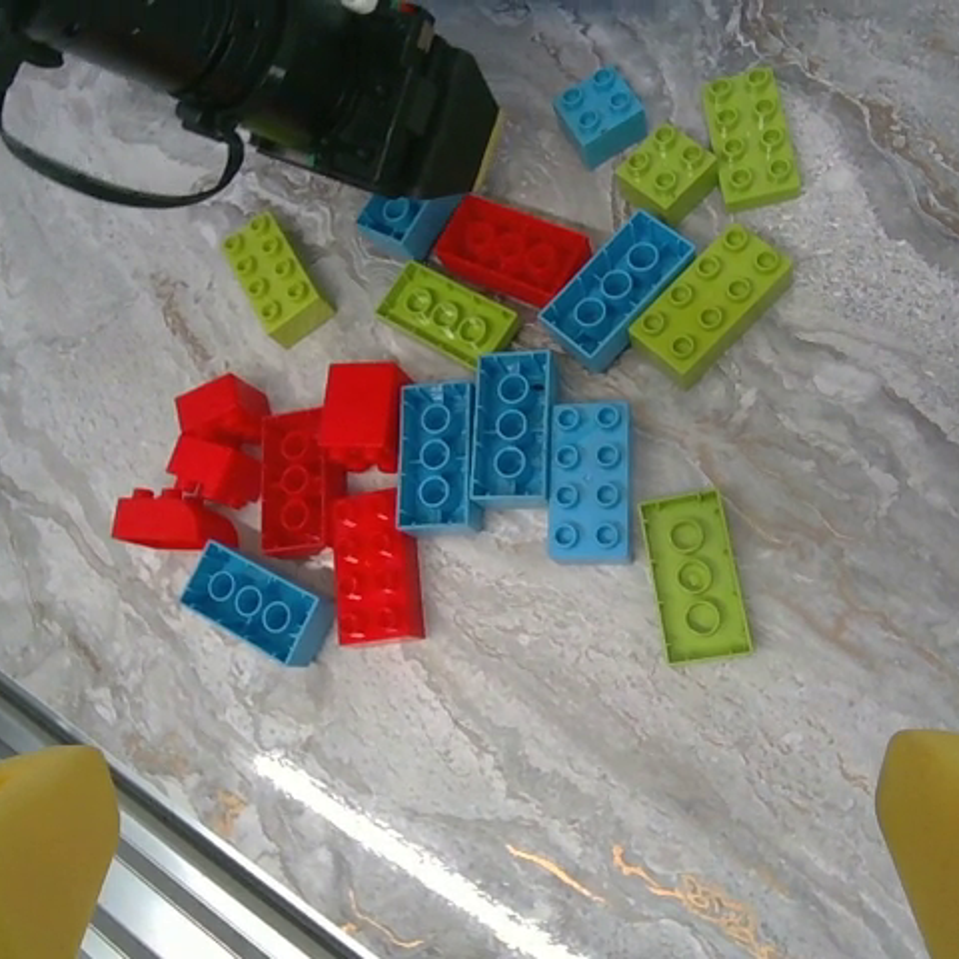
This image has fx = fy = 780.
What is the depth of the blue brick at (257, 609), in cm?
33.4
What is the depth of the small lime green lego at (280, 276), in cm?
37.8
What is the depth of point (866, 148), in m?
0.333
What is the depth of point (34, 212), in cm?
47.2
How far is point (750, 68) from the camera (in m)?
0.358
